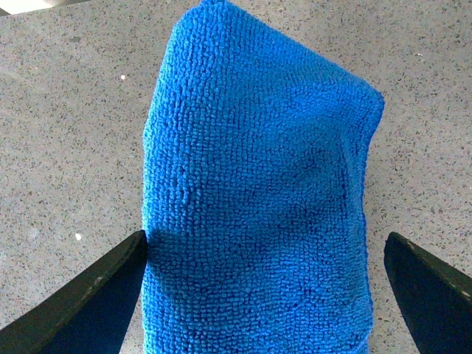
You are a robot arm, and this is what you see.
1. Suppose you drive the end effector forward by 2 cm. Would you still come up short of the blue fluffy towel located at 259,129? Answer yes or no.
yes
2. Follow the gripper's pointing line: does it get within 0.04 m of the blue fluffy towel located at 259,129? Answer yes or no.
yes
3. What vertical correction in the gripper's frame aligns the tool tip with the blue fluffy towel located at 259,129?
up: 3.0 cm
